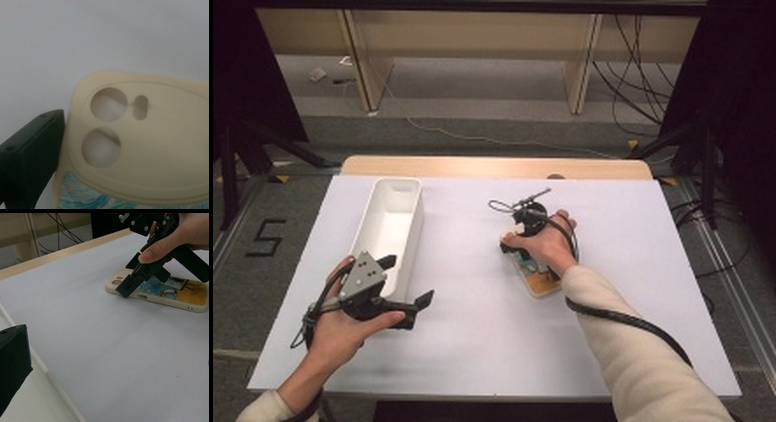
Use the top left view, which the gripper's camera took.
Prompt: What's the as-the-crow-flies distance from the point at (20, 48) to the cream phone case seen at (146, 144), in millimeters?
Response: 99

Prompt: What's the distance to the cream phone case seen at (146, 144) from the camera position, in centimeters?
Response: 7.7

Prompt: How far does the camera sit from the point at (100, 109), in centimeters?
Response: 9.7

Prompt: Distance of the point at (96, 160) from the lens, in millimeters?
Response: 84

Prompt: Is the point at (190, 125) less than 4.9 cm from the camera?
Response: No.

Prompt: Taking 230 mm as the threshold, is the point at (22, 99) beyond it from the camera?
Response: No.

